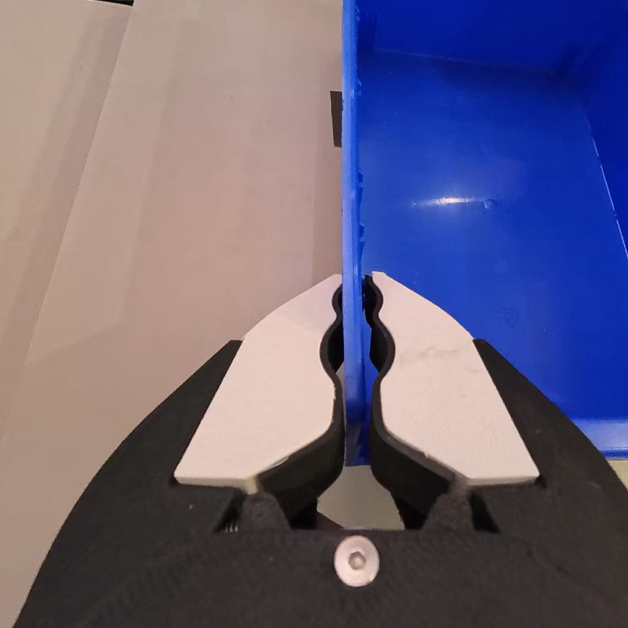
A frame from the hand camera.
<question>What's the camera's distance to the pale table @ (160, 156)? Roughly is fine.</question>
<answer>~0.23 metres.</answer>
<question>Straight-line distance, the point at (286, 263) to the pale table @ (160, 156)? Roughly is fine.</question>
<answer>~0.10 metres.</answer>
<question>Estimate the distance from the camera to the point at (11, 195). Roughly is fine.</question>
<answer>~0.27 metres.</answer>
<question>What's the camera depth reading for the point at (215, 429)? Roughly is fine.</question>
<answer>~0.07 metres.</answer>
